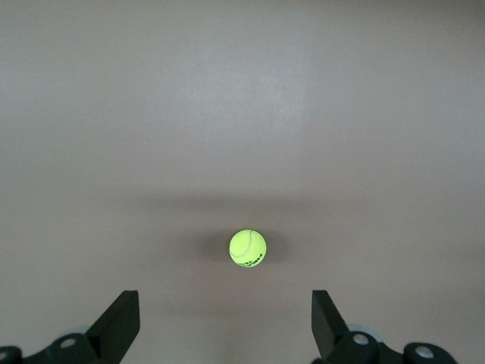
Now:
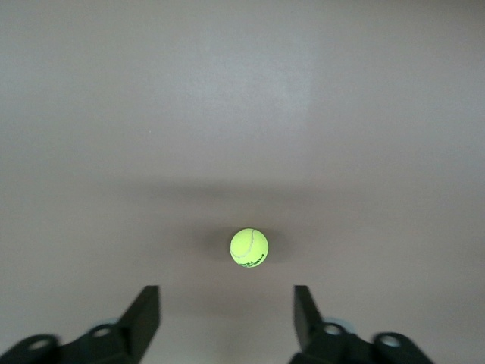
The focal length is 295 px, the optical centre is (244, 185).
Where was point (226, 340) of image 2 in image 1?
[225, 341]
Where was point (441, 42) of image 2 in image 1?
[428, 49]
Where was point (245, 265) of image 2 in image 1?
[243, 264]
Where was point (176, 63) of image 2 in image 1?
[177, 71]
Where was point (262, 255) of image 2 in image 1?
[260, 255]
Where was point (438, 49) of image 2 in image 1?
[425, 56]
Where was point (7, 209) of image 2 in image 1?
[13, 213]
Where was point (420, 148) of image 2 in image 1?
[411, 150]
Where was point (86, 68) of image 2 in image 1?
[90, 77]
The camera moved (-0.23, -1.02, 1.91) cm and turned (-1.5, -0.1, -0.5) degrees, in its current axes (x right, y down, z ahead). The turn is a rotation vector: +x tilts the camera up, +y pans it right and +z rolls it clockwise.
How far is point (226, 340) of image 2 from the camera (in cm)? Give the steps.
In image 1: (225, 341)
Lens distortion: small
Corrected for the turn = (225, 341) rotated by (1.5, 0.1, 0.5) degrees = (224, 331)
Parallax in y = 331 − 340 = -9 px, too small to triangulate
Depth by eye ≈ 59.9 cm
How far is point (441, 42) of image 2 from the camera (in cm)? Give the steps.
In image 1: (428, 49)
Lens distortion: small
Corrected for the turn = (428, 49) rotated by (1.5, 0.1, 0.5) degrees = (432, 41)
Parallax in x = 432 − 441 = -9 px, too small to triangulate
Depth by eye ≈ 49.4 cm
